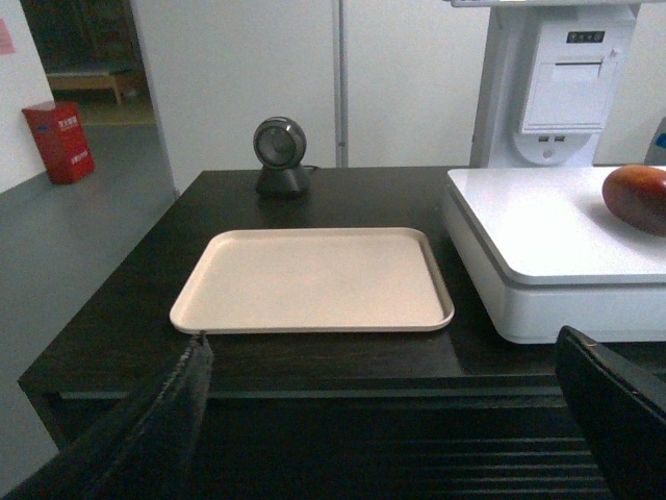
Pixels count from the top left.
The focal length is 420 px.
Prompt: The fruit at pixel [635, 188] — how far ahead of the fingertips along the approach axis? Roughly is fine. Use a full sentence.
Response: Only counting the approach direction, the fruit at pixel [635, 188] is forward of the fingertip plane by 31 cm.

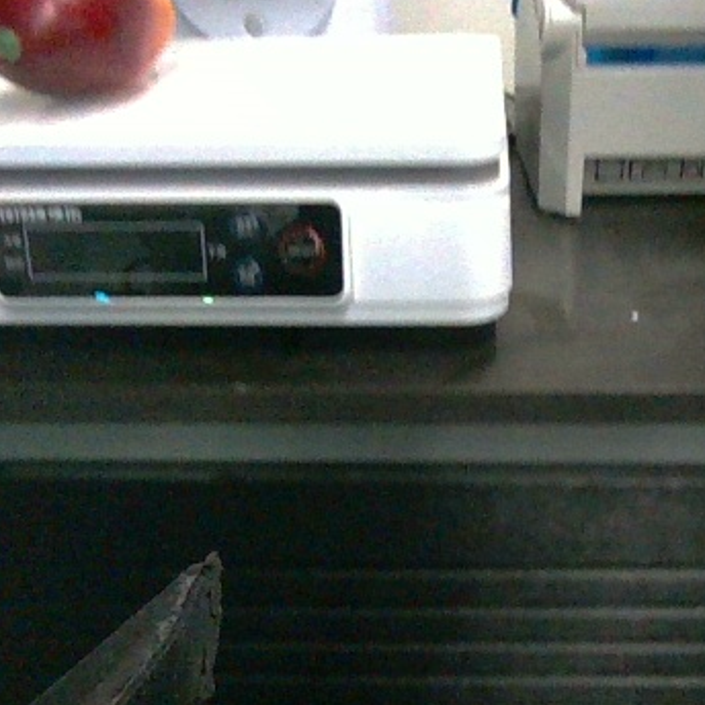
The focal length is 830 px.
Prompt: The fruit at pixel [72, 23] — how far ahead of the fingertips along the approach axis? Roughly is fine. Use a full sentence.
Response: Only counting the approach direction, the fruit at pixel [72, 23] is forward of the fingertip plane by 28 cm.

